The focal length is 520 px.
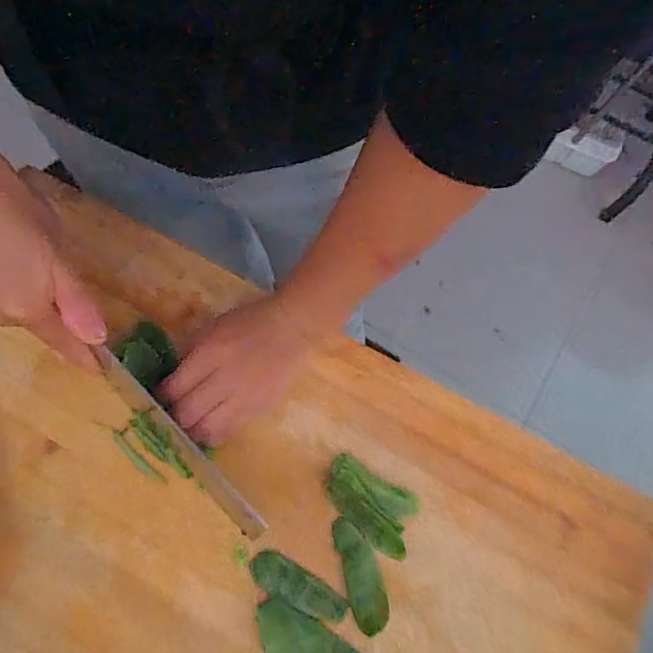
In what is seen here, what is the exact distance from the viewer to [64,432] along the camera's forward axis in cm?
36.0

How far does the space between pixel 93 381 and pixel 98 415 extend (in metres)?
0.025

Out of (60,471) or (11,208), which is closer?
(11,208)

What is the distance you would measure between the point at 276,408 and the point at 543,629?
8.73 inches

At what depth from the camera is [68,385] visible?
36.8 cm

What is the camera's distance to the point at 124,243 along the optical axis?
0.404 meters

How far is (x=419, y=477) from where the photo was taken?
378 millimetres

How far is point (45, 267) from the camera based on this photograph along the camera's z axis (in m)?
0.284

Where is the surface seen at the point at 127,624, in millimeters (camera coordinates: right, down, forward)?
(-127, 190, 333)

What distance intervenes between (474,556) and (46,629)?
0.918ft

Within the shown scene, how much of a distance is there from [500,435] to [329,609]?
0.167 meters

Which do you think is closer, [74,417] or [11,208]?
[11,208]

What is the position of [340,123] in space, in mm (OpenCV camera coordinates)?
(9, -143, 366)

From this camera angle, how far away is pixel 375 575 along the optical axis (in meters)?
0.354

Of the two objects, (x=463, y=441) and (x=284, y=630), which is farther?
(x=463, y=441)

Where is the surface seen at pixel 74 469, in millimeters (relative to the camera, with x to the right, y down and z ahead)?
(-174, 98, 354)

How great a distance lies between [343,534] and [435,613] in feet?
0.246

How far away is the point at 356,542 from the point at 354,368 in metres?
0.120

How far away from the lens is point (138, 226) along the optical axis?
0.410 m

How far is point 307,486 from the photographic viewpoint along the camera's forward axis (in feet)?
1.205

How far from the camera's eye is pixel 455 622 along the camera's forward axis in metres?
0.350
